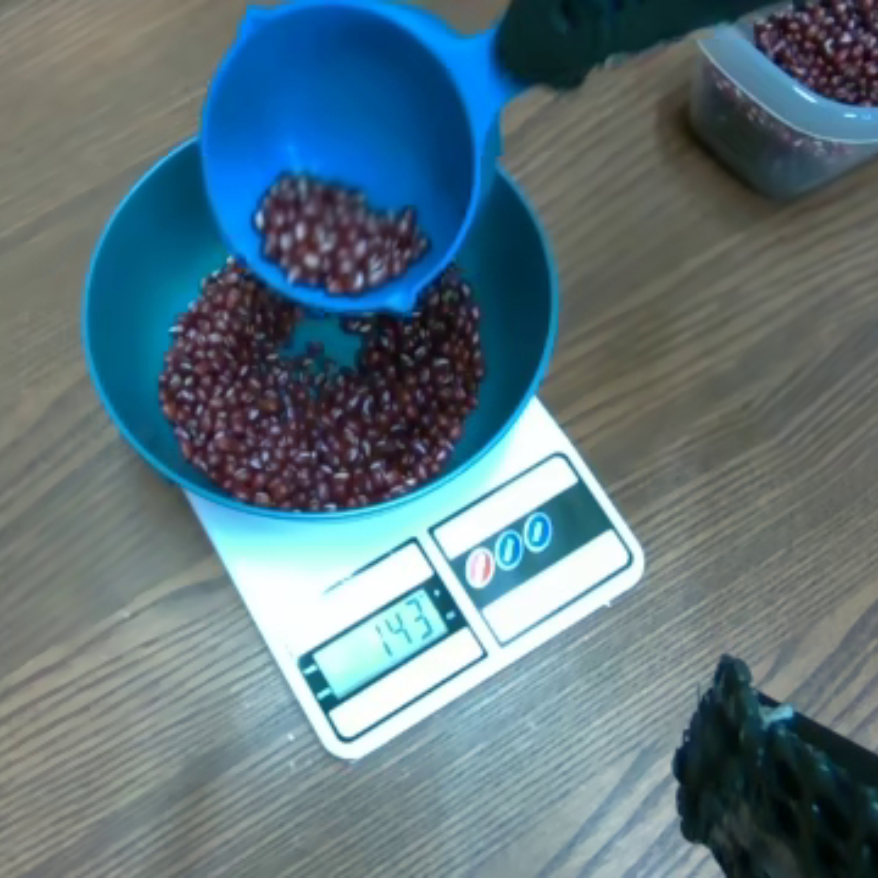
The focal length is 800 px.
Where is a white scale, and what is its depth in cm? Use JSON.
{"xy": [303, 586], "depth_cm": 32.5}
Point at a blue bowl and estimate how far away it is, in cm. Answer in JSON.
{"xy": [130, 367], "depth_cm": 30.4}
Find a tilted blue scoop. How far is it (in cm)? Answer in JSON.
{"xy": [349, 110], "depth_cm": 22.9}
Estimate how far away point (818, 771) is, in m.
0.073
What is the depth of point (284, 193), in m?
0.240
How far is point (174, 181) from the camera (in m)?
0.309
